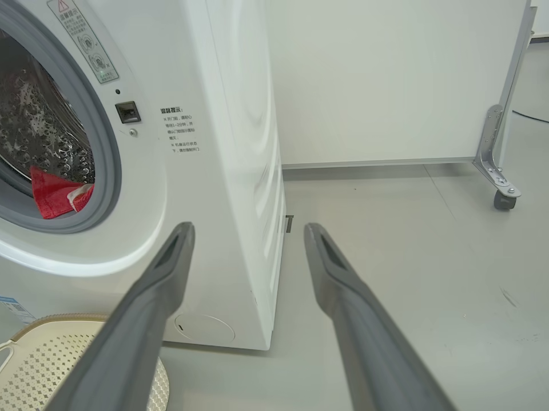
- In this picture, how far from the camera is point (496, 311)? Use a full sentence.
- The z-distance from the camera to point (496, 311) is 58.7cm.
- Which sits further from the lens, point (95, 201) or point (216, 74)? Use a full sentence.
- Comparing point (95, 201) and point (216, 74), the more distant object is point (95, 201).
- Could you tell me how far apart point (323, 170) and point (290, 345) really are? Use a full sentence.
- The real-world distance between point (323, 170) and point (290, 345) is approximately 71.7cm.
